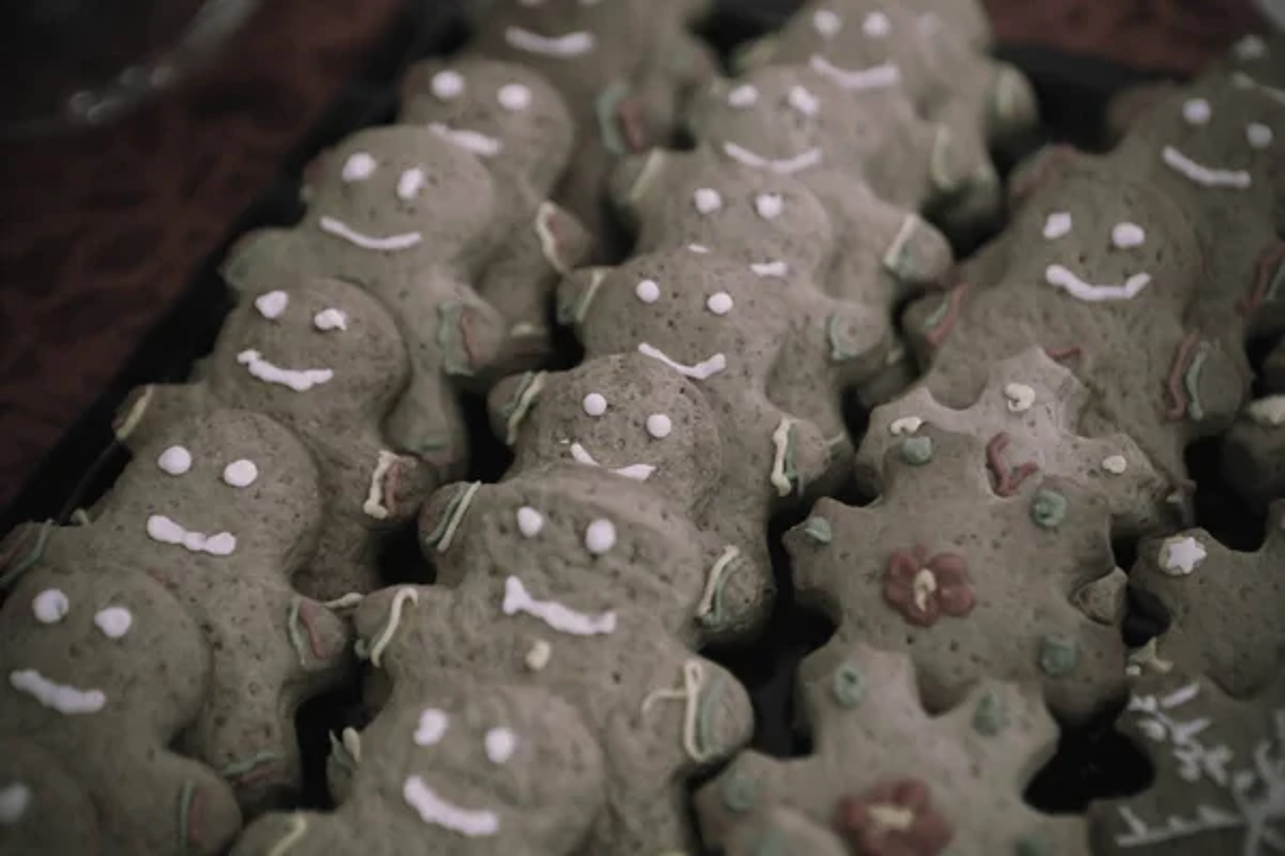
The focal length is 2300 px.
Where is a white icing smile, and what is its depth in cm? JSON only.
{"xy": [369, 240], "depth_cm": 44.4}
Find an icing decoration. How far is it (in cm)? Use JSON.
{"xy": [555, 613], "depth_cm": 39.0}
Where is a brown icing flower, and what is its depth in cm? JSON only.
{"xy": [928, 585], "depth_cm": 39.5}
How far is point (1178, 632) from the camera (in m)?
0.40
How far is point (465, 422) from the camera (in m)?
0.45
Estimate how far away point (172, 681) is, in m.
0.39
